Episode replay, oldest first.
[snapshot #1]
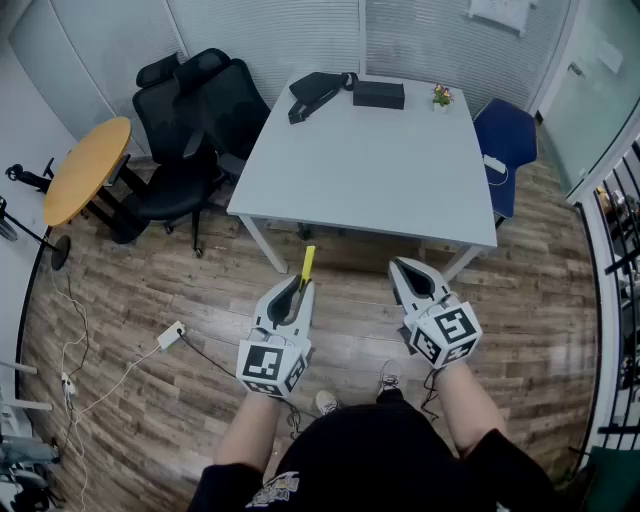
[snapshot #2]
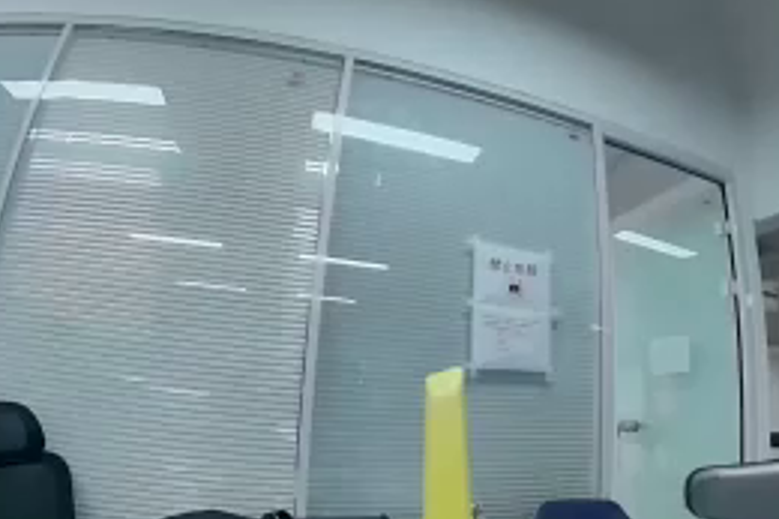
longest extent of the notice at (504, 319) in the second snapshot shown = 0.45 meters
